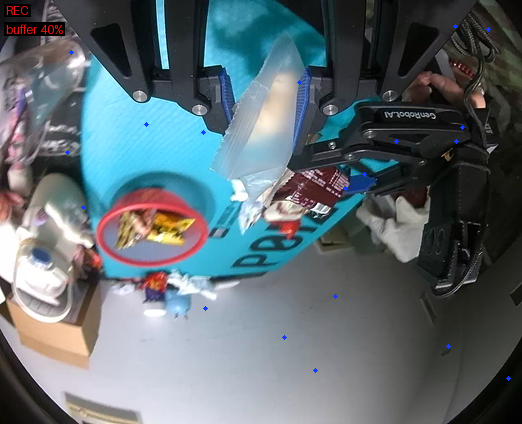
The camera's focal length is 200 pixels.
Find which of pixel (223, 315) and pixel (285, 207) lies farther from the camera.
Pixel (223, 315)
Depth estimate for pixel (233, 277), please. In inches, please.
25.5 in
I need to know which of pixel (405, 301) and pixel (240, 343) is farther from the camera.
Pixel (405, 301)
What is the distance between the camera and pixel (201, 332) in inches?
20.4 in
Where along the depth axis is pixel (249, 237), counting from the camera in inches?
18.5 in
